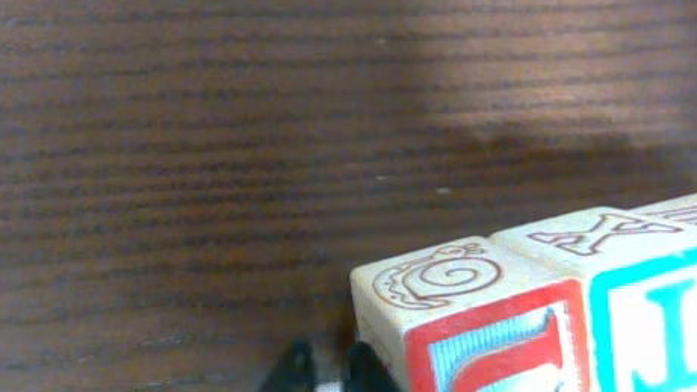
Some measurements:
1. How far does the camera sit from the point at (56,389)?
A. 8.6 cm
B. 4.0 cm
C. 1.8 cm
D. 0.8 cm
A
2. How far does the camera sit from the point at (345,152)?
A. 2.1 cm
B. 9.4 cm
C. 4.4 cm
B
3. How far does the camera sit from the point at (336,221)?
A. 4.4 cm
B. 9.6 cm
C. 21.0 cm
B
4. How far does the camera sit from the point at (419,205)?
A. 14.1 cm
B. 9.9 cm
B
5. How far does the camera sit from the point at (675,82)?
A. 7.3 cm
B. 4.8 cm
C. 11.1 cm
C
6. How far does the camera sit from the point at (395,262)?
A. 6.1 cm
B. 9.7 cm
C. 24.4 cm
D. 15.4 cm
B
